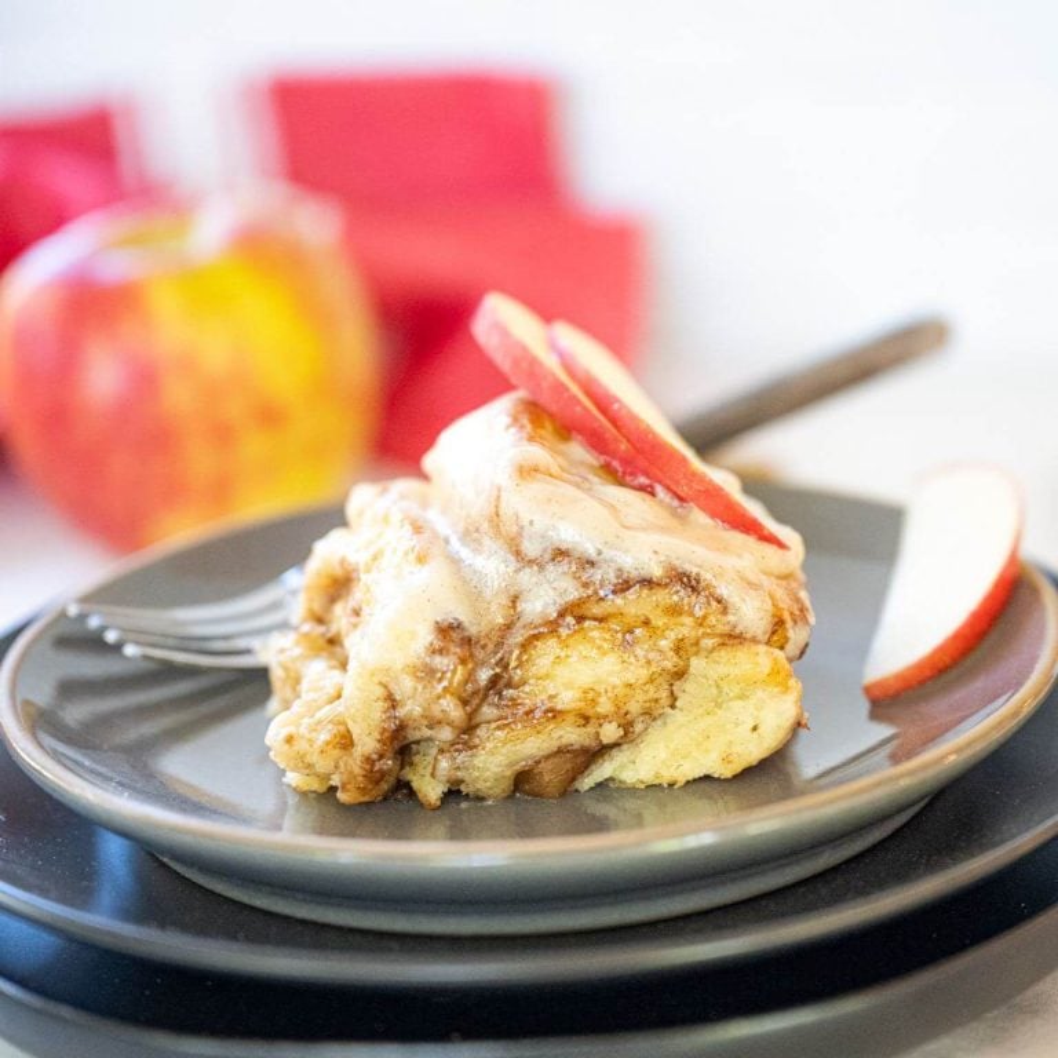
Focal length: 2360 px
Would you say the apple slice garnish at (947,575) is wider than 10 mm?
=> Yes.
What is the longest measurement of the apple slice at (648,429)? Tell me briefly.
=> around 56 mm
